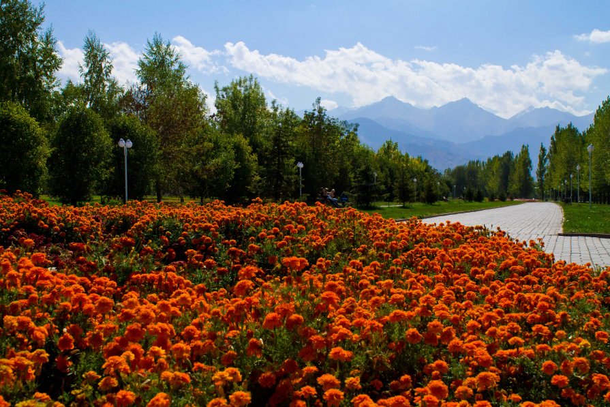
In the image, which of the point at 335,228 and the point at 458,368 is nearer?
the point at 458,368

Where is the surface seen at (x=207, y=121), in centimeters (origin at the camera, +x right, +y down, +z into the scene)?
(-869, -736, 4188)

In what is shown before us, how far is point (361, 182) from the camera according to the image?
33656 mm

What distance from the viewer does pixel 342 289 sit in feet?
11.2

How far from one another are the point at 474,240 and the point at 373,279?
3.43 metres

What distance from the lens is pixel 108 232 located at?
812 centimetres

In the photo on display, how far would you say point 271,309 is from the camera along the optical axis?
10.3 feet

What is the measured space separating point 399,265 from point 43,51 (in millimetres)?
29688

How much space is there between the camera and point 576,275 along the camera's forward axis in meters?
5.16

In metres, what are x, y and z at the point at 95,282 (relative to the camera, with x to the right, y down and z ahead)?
(-1.69, 0.64, 3.78)

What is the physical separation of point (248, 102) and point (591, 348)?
130 ft

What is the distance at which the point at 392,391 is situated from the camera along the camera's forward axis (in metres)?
2.69

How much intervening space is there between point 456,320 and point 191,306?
1.80m

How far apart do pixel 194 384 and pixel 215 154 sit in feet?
90.9

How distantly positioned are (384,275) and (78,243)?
3800 millimetres

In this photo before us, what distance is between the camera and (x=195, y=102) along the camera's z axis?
113 feet

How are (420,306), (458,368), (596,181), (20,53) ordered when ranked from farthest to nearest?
(596,181)
(20,53)
(420,306)
(458,368)

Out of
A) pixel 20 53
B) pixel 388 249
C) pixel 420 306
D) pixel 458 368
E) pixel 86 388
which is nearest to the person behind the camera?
pixel 86 388

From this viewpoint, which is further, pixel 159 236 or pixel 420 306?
pixel 159 236

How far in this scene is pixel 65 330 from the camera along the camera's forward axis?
2836 mm

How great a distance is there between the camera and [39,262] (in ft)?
13.2

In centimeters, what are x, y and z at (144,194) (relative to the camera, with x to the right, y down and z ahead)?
(-854, -47, 2492)

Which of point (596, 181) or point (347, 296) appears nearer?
point (347, 296)
